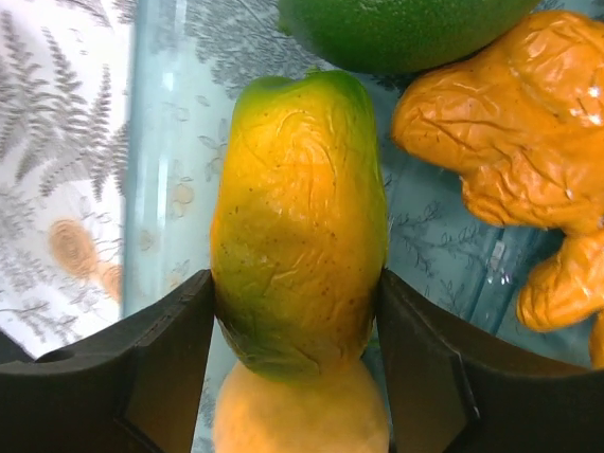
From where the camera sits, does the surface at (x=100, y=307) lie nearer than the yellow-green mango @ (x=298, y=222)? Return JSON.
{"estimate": false}

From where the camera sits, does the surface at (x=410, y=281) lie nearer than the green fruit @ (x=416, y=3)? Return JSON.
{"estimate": false}

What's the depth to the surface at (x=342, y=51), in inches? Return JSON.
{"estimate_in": 5.0}

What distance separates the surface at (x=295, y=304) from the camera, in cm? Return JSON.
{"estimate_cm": 12.3}

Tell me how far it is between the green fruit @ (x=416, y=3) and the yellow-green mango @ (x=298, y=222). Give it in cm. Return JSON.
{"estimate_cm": 6.7}

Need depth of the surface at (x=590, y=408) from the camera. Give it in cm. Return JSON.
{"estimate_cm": 4.3}

